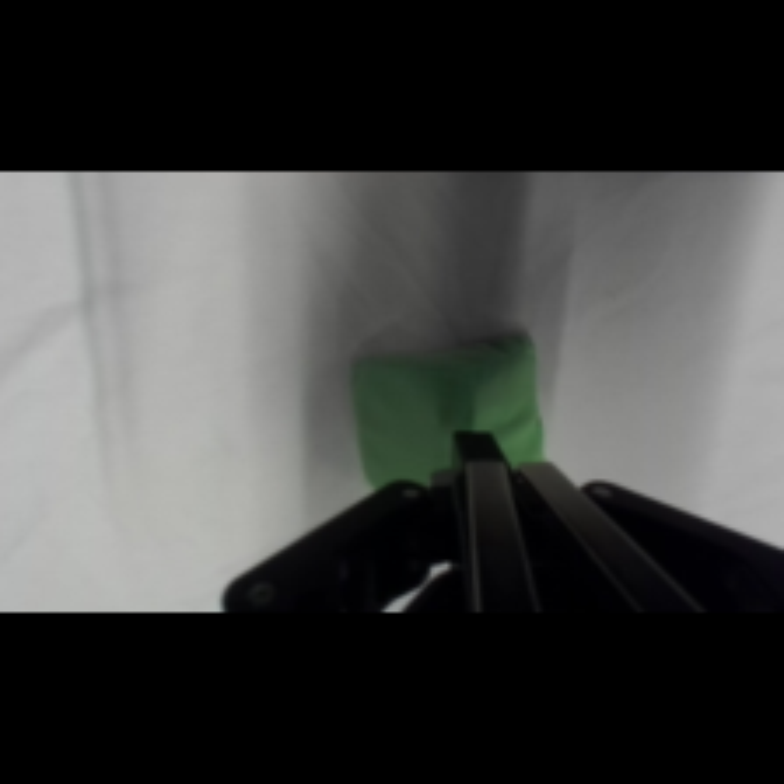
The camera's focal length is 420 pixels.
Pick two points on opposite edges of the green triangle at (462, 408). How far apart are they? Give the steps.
Actual size ~ 9.2 cm
Opposite edges: (359, 424), (535, 398)
Size in the image = sqrt((535 - 359)**2 + (424 - 398)**2) = 178 px
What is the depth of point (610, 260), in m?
0.223
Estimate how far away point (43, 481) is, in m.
0.231
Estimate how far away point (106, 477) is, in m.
0.233
